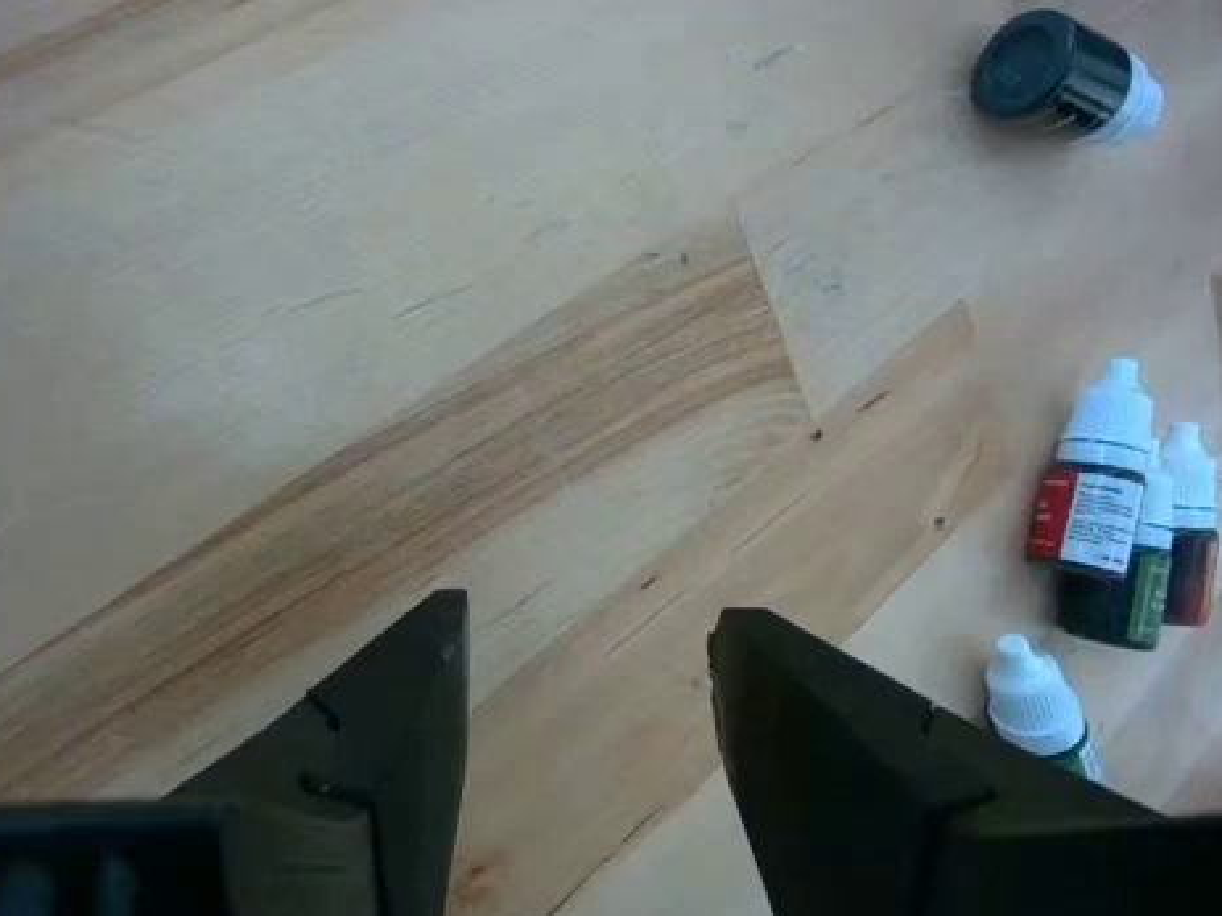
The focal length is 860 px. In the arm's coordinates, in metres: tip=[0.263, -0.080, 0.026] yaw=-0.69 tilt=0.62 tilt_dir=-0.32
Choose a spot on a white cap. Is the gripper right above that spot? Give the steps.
White cap: pixel (1033, 700)
Where the gripper would land: (507, 595)
Offset right in the picture ≈ 0.117 m
Offset up in the picture ≈ -0.036 m
Picture right, in the arm's axes = (cos(yaw), sin(yaw)) = (cos(-0.69), sin(-0.69)) = (0.771, -0.637)
Picture up, in the arm's axes = (-sin(yaw), cos(yaw)) = (0.637, 0.771)
Move = offset right × picture right + offset up × picture up = 0.117 × (0.771, -0.637) + (-0.036) × (0.637, 0.771) = (0.067, -0.102) m
Goal = tip + move = (0.263, -0.080) + (0.067, -0.102) = (0.330, -0.182) m
Distance to move = √(0.067² + (-0.102)²) = 0.122 m
Lined up (within 0.02 m)? 0.122 ≥ 0.02, so no
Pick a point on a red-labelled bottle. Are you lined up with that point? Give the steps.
Red-labelled bottle: pixel (1086, 510)
Where the gripper would land: (507, 595)
Offset right in the picture ≈ 0.131 m
Offset up in the picture ≈ 0.003 m
Picture right, in the arm's axes = (cos(yaw), sin(yaw)) = (cos(-0.69), sin(-0.69)) = (0.771, -0.637)
Picture up, in the arm's axes = (-sin(yaw), cos(yaw)) = (0.637, 0.771)
Move = offset right × picture right + offset up × picture up = 0.131 × (0.771, -0.637) + 0.003 × (0.637, 0.771) = (0.103, -0.081) m
Goal = tip + move = (0.263, -0.080) + (0.103, -0.081) = (0.366, -0.161) m
Distance to move = √(0.103² + (-0.081)²) = 0.131 m
Lined up (within 0.02 m)? 0.131 ≥ 0.02, so no
